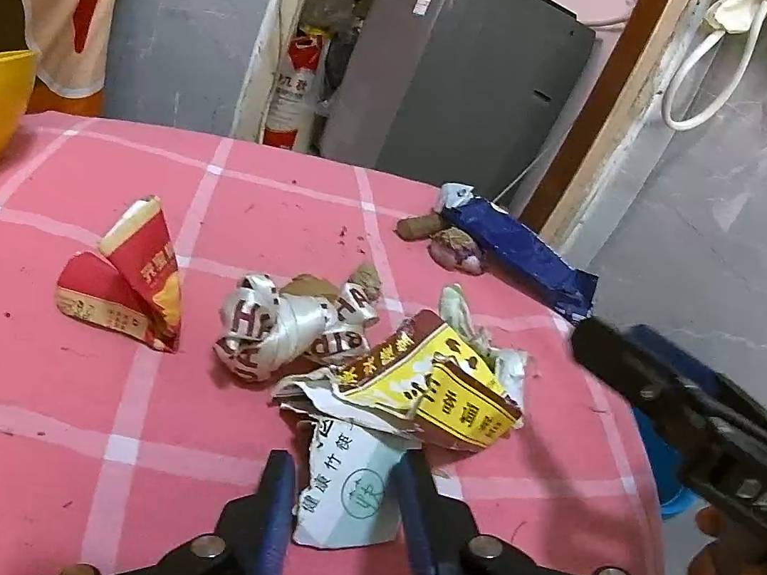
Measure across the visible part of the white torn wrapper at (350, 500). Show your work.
Real span ≈ 3.5 cm
Opposite edges: (340, 549), (366, 428)
Apparent span = sqrt((366 - 340)^2 + (549 - 428)^2) = 124 px
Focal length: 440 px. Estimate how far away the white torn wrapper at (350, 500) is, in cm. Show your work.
Depth = focal length * real span / apparent span = 440 * 3.5 / 124 = 12.4 cm
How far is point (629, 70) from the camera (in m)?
0.631
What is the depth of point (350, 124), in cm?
123.1
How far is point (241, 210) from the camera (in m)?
0.233
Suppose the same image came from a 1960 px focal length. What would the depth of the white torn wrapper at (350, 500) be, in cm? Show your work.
Depth = focal length * real span / apparent span = 1960 * 3.5 / 124 = 55.3 cm
